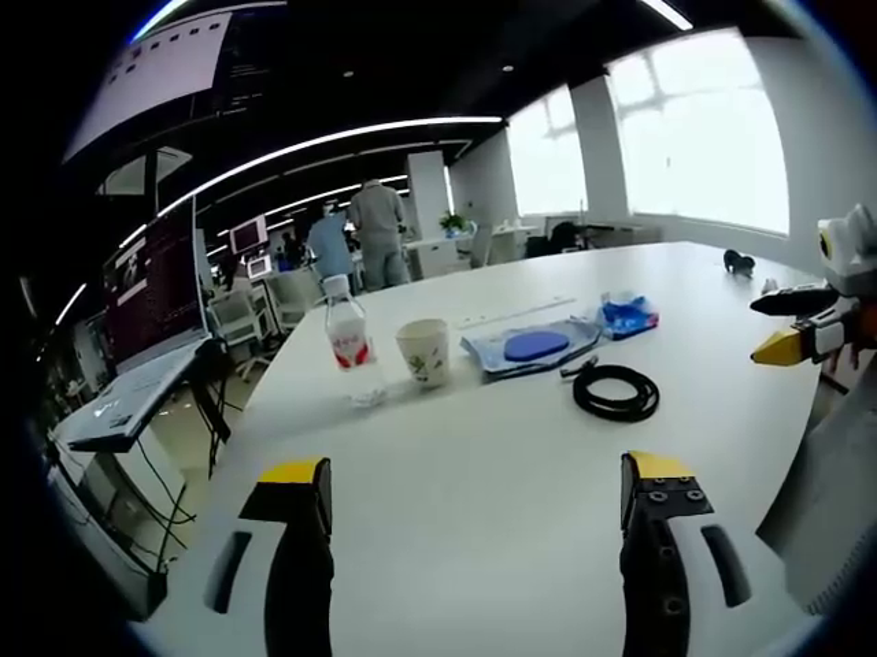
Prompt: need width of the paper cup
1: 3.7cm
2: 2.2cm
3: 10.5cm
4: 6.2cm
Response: 4

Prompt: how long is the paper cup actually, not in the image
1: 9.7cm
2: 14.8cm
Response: 1

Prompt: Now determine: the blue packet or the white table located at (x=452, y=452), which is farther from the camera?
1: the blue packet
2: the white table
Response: 1

